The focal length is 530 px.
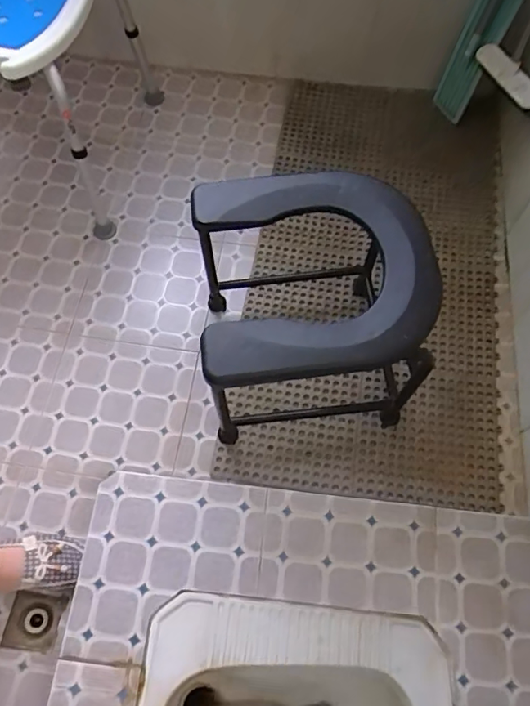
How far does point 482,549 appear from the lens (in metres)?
0.935

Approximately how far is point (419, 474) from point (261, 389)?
37.2 centimetres

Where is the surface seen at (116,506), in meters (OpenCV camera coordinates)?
(-0.261, 0.270, 0.930)

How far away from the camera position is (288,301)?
1.253m

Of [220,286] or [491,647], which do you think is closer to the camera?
[491,647]

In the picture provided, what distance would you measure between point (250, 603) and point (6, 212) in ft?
3.656

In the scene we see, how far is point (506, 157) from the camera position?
1476 mm

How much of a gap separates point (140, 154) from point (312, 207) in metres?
0.759

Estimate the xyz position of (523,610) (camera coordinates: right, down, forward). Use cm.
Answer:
(44.1, 44.0, 90.0)

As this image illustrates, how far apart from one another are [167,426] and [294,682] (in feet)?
1.753

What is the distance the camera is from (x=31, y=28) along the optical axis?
1054mm

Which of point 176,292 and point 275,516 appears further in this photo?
point 176,292

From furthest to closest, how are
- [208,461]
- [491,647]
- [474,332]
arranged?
1. [474,332]
2. [208,461]
3. [491,647]

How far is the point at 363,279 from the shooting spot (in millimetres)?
1227

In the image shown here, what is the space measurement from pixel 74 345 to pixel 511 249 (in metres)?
1.085

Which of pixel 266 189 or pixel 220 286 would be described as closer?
pixel 266 189

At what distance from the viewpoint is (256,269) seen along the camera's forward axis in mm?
1353

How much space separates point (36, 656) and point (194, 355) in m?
0.638

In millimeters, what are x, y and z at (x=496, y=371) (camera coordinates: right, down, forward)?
(517, 41, 1181)

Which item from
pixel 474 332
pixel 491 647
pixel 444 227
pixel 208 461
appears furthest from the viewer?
pixel 444 227

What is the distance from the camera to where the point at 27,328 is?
47.45 inches

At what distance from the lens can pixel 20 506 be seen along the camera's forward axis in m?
1.045

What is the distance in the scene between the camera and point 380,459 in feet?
3.602
